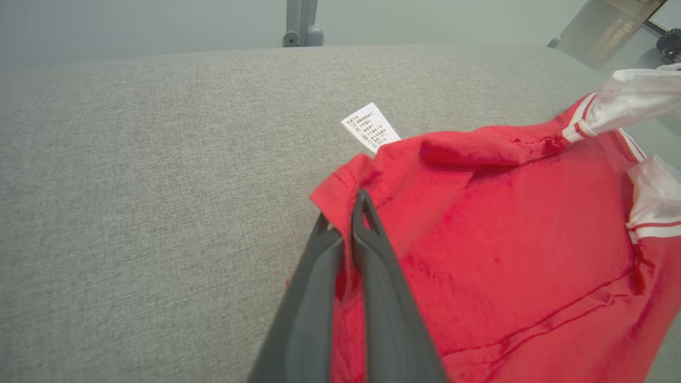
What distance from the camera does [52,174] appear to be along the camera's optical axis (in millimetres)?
158

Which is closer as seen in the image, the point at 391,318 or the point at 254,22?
the point at 391,318

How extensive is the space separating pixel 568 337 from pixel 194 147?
281mm

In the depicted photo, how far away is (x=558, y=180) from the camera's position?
0.240 m

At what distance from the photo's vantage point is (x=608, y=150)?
286 mm

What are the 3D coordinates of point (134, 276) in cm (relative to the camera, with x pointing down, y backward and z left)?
(5.0, -13.6, 11.0)

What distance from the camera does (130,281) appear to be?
0.134 m

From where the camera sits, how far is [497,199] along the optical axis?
21.2 centimetres

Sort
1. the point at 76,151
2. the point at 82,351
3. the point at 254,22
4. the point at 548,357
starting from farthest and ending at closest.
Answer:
the point at 254,22, the point at 76,151, the point at 548,357, the point at 82,351

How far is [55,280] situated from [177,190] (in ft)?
0.246

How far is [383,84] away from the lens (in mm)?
279

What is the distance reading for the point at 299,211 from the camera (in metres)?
0.174

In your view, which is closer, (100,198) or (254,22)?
(100,198)

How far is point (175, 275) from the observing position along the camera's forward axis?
5.50 inches

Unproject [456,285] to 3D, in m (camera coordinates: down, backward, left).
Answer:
(0.067, -0.168, -0.076)

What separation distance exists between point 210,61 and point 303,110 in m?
0.118

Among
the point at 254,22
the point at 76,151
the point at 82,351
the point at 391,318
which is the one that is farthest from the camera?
the point at 254,22

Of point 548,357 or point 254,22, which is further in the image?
point 254,22

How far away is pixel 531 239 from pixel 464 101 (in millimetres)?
161

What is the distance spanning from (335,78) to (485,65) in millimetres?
240

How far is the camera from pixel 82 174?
16.2cm

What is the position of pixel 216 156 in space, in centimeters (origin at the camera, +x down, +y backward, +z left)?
(-2.0, -18.7, 8.9)

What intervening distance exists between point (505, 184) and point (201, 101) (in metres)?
0.268
